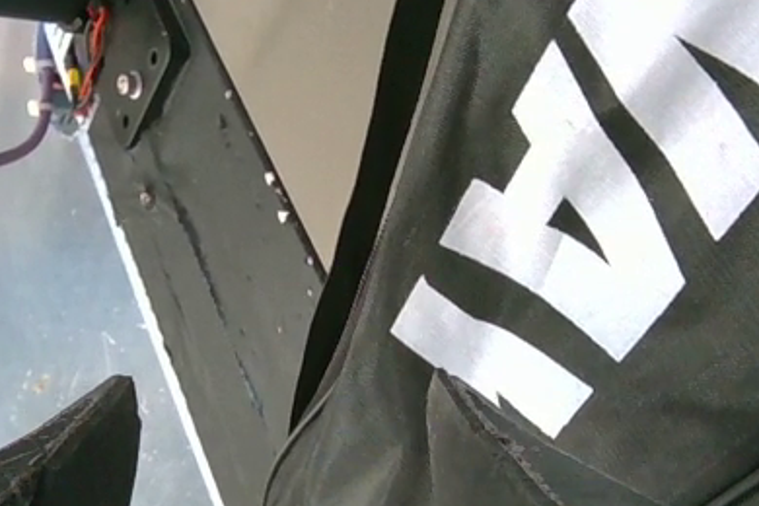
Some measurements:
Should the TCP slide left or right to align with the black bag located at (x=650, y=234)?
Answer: Right
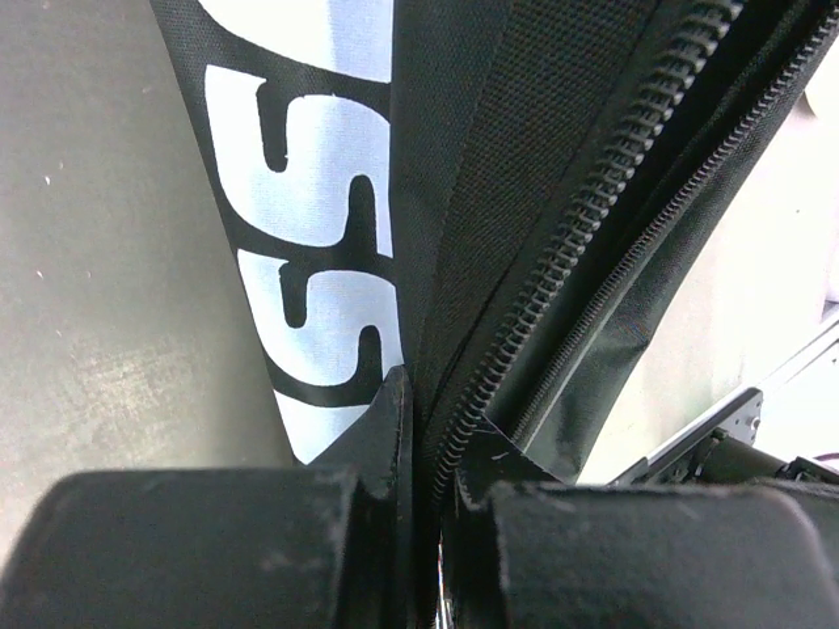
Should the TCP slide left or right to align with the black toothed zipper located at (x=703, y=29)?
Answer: Right
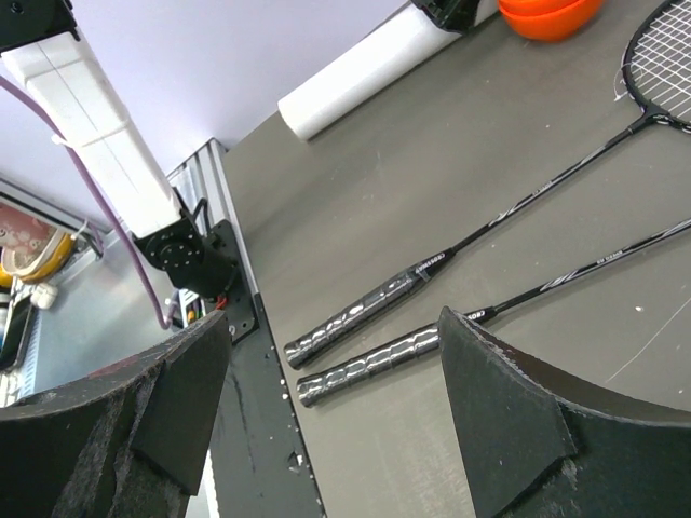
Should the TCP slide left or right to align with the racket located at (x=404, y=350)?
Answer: Right
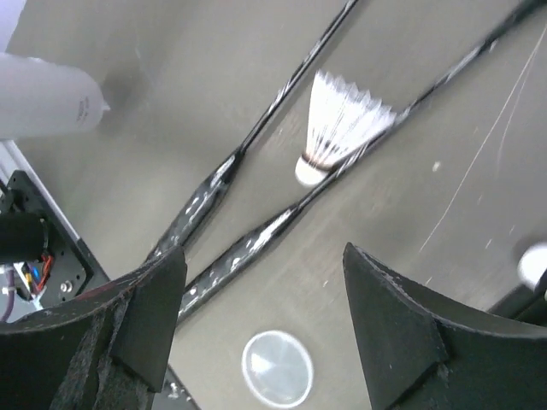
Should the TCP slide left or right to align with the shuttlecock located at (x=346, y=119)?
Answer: Right
